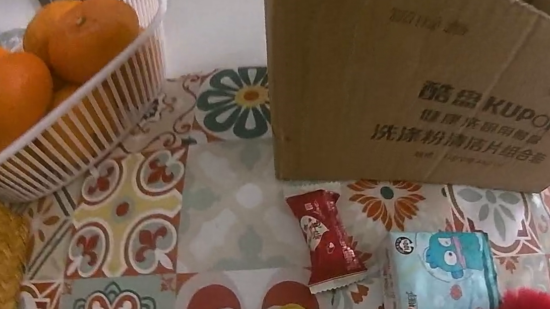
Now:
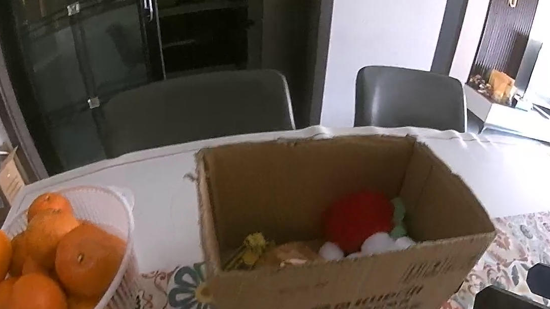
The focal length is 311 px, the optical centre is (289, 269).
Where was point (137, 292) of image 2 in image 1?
[156, 95]
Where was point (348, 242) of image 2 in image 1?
hidden
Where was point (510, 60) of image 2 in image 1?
out of view
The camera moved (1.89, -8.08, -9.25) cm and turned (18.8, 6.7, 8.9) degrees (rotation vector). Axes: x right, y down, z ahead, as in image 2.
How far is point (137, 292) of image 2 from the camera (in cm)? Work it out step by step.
In image 1: (156, 95)
Lens distortion: too large to triangulate
Depth: about 32.7 cm
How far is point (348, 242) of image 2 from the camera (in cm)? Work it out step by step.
In image 1: hidden, so can't triangulate
Depth: about 32.7 cm
